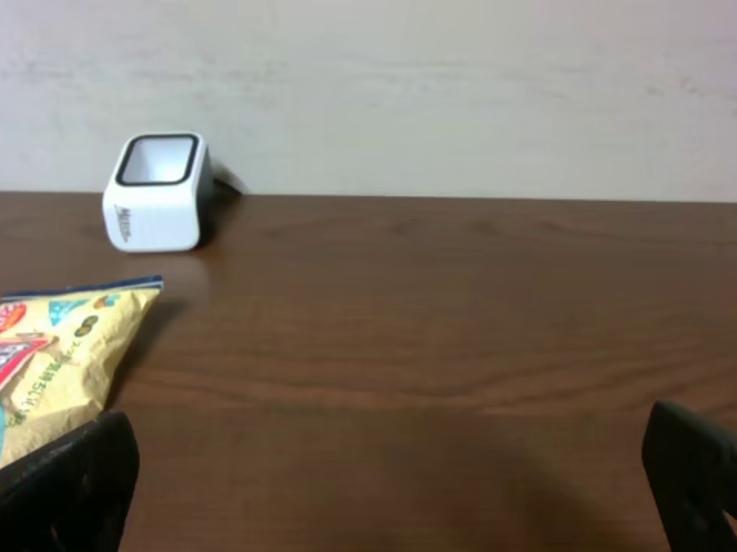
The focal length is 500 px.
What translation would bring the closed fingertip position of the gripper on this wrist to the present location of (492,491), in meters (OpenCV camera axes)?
(0.066, 0.084, 0.176)

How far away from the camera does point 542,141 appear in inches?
22.56

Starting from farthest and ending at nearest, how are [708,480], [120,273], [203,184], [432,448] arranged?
[203,184]
[120,273]
[432,448]
[708,480]

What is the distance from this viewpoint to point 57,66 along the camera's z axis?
0.560m

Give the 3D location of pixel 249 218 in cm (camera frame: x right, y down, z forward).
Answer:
(-13.5, -6.5, 57.1)

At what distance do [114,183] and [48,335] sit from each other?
19.6 cm

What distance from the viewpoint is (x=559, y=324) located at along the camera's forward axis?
1.297 feet

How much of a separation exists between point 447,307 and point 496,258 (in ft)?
0.327

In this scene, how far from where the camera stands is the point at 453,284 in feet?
1.472

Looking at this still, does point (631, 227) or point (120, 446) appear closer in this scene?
point (120, 446)

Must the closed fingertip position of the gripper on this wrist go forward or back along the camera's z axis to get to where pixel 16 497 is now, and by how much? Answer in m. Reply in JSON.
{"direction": "back", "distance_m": 0.029}

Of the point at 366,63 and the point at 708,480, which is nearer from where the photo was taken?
the point at 708,480

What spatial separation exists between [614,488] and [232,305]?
309 mm

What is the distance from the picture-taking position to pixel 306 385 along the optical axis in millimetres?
343

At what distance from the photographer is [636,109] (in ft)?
1.795

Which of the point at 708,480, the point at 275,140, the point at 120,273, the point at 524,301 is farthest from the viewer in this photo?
the point at 275,140

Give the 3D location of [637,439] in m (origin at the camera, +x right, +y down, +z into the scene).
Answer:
(0.164, 0.100, 0.298)

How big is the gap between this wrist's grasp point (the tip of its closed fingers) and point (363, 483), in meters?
0.199

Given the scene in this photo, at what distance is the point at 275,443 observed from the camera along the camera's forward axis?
0.989 feet

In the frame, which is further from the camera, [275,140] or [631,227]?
[275,140]

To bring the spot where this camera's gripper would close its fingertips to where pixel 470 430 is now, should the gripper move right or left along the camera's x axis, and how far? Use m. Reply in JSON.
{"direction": "right", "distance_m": 0.061}

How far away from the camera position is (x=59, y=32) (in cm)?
54.0

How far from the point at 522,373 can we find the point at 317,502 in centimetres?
16.8

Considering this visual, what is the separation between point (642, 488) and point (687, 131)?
456 mm

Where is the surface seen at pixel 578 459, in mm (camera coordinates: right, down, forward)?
(123, 107, 287)

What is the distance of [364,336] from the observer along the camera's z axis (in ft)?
1.267

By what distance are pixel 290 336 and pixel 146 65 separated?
0.375m
